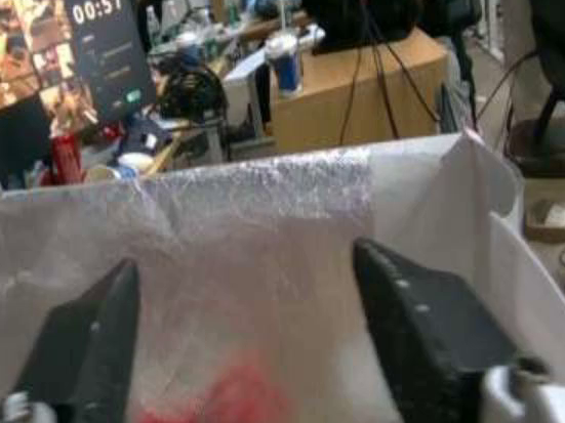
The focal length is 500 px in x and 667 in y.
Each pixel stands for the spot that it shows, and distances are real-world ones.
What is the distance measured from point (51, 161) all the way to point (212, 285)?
1.123 m

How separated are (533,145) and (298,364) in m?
1.450

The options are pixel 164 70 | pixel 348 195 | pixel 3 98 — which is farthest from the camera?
pixel 164 70

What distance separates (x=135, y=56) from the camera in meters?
1.396

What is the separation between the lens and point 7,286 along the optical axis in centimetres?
30.8

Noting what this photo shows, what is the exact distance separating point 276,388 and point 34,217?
0.178 meters

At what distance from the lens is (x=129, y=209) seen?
11.95 inches

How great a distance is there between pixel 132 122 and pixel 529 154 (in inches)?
45.85

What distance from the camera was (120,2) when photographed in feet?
4.463

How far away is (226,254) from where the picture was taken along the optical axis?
0.303m

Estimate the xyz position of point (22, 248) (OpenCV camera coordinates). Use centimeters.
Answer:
(-17.3, 1.8, 30.9)

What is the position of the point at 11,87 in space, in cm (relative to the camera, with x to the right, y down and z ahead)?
(-67.4, -23.5, 116.8)

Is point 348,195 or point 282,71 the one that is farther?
point 282,71

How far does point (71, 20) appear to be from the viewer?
49.64 inches

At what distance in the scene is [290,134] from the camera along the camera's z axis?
1562 mm

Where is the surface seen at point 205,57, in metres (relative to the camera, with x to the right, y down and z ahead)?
(-0.320, -0.471, 2.046)

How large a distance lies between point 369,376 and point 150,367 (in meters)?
0.140

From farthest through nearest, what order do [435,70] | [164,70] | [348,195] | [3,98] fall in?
[164,70] → [435,70] → [3,98] → [348,195]

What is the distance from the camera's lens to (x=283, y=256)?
299 mm

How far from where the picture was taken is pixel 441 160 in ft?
0.908

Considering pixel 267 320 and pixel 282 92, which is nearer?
pixel 267 320

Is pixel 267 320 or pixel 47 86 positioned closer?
pixel 267 320

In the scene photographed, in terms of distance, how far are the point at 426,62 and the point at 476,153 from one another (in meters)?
1.355
